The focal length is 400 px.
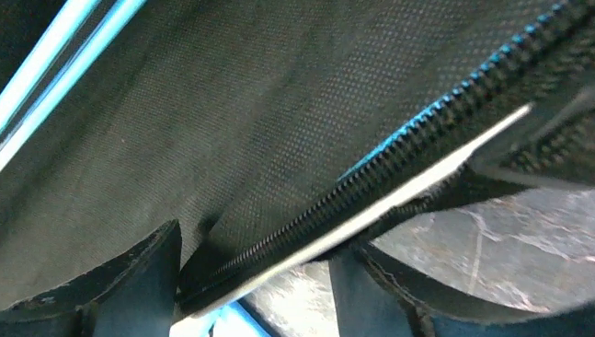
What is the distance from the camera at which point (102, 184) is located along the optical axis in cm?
19.2

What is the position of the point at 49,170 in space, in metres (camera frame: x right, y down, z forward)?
(-0.135, 0.001, 0.203)

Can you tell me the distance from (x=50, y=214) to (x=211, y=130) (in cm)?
11.4

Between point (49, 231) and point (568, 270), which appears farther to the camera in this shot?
point (49, 231)

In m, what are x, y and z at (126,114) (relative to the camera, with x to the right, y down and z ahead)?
(-0.082, -0.026, 0.185)

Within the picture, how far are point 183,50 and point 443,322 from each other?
0.15 metres

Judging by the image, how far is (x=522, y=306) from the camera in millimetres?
145

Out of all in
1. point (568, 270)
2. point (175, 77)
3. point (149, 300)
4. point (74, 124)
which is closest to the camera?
point (149, 300)

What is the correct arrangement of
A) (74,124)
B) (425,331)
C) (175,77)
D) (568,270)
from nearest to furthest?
(425,331) → (568,270) → (175,77) → (74,124)

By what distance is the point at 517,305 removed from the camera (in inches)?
5.75

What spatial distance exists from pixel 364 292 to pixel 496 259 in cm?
7.5

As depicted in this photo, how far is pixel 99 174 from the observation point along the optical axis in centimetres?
19.2

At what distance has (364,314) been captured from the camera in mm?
97

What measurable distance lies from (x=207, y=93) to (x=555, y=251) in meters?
0.14

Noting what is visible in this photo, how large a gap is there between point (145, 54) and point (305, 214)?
0.403 feet

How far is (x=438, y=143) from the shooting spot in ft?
0.28

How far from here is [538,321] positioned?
44 mm

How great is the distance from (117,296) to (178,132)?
4.19 inches

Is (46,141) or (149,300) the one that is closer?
(149,300)

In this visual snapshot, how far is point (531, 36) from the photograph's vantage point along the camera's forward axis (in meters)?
0.08

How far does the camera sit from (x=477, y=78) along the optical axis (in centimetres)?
8.1

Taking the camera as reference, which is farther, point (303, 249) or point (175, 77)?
point (175, 77)

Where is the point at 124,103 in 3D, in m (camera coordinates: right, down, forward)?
(-0.084, -0.031, 0.185)
